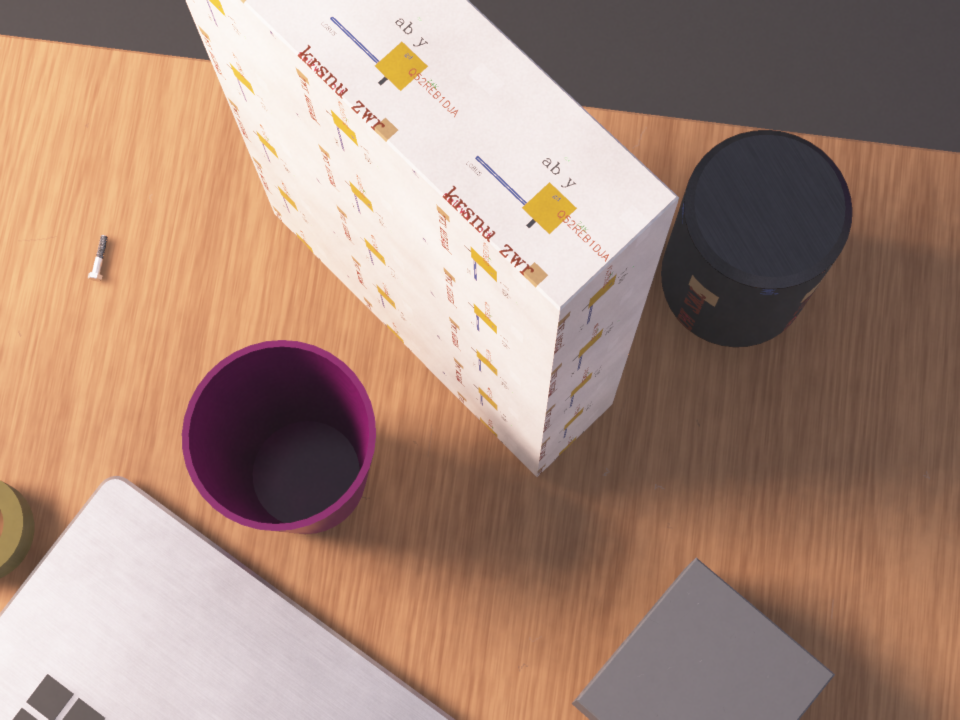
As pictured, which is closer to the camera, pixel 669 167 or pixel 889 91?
pixel 669 167

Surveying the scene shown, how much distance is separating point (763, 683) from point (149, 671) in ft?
0.933

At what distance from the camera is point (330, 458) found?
0.770 m

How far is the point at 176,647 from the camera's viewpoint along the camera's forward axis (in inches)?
29.16

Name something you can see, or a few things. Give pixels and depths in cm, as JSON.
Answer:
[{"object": "can", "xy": [754, 237], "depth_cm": 68.4}, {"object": "cup", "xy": [280, 438], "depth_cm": 77.3}]

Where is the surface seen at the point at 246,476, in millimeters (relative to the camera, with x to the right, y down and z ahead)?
(-113, 56, 757)

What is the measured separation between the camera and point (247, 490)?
0.751m

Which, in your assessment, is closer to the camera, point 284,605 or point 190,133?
point 284,605

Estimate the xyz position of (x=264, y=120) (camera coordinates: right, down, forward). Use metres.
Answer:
(-0.087, -0.096, 0.631)

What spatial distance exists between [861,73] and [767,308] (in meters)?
0.945

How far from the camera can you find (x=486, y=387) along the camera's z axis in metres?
0.690

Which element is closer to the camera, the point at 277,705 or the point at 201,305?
the point at 277,705

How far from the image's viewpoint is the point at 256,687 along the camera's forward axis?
0.736 metres

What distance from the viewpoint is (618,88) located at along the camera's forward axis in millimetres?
1583

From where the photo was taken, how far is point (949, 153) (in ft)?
2.654

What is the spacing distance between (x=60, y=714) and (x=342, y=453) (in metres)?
0.180

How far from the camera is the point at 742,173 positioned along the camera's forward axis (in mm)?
691

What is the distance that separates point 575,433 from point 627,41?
92.1cm
